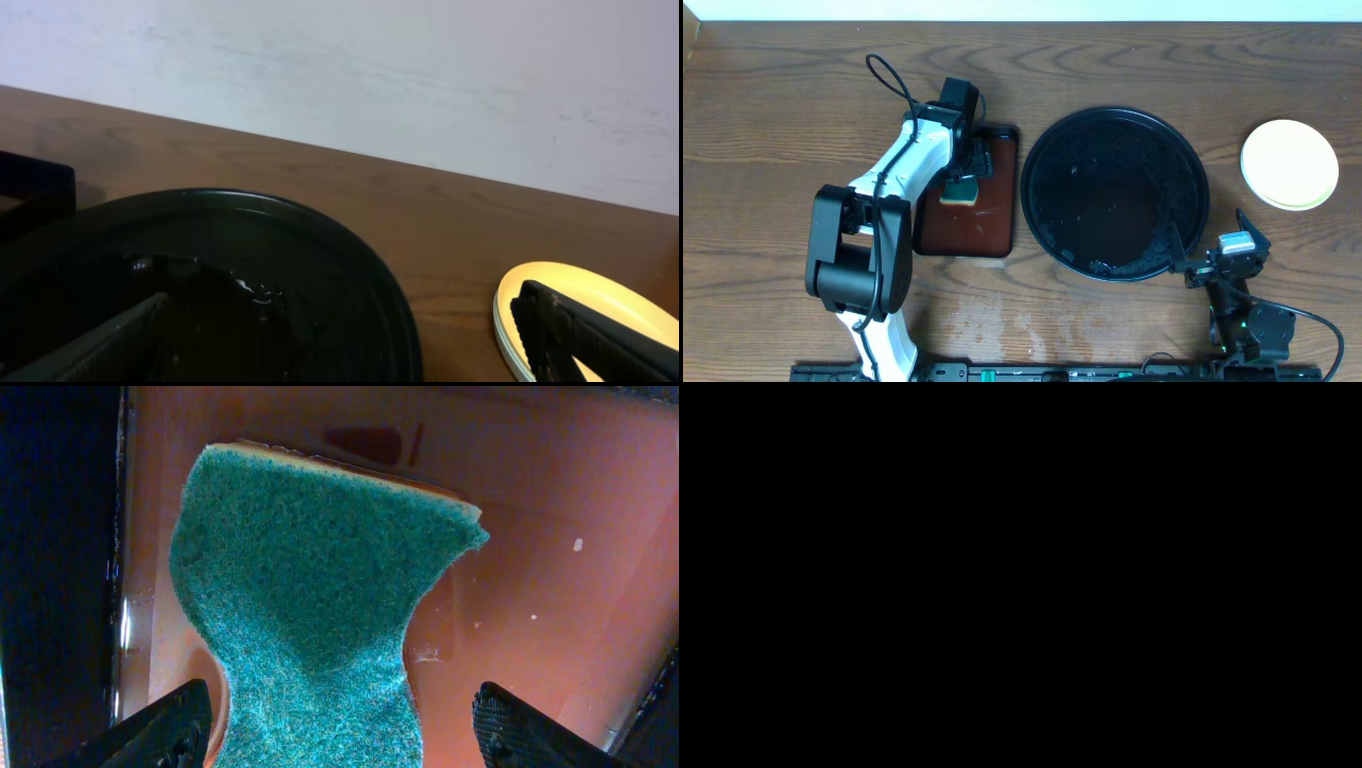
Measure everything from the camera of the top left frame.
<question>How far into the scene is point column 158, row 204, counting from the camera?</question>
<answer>about 0.382 meters</answer>
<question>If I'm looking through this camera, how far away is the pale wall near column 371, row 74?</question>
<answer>about 0.560 meters</answer>
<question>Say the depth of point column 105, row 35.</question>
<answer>about 0.591 meters</answer>
